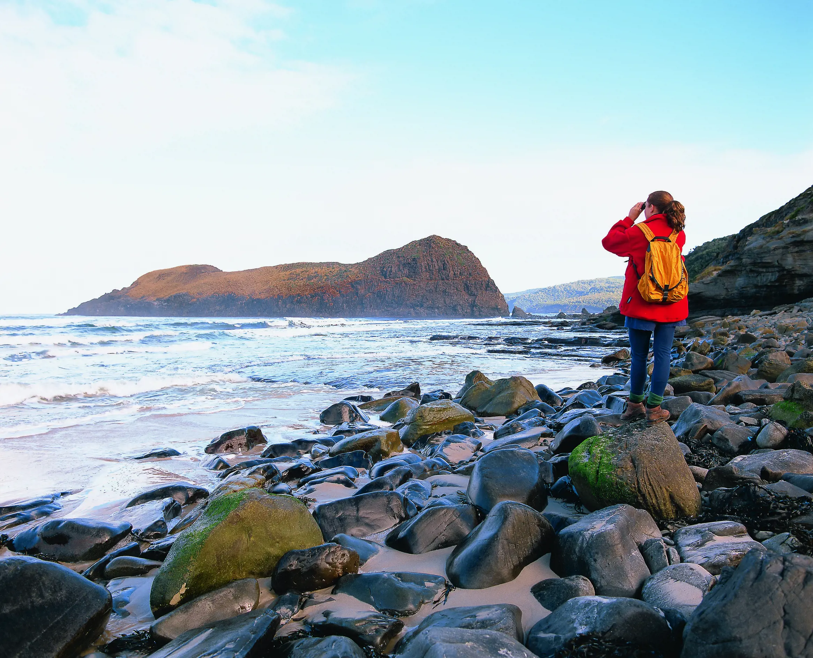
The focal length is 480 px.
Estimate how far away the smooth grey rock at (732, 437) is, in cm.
374.0
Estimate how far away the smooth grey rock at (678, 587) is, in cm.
204.1
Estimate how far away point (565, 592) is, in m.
2.225
